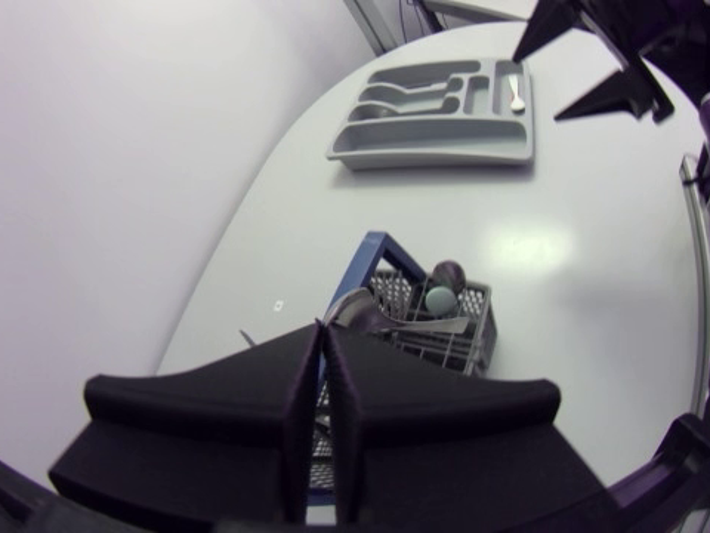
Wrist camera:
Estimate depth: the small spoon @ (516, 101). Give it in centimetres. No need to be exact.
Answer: Approximately 49 cm.
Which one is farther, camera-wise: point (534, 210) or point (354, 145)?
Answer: Looks like point (354, 145).
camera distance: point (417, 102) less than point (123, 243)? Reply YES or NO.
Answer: NO
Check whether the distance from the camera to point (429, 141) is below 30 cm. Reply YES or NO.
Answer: NO
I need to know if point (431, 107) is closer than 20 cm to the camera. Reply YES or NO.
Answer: NO
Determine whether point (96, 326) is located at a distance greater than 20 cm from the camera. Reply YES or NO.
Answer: YES
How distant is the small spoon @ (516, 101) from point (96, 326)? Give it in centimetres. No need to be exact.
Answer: That's roughly 89 cm.
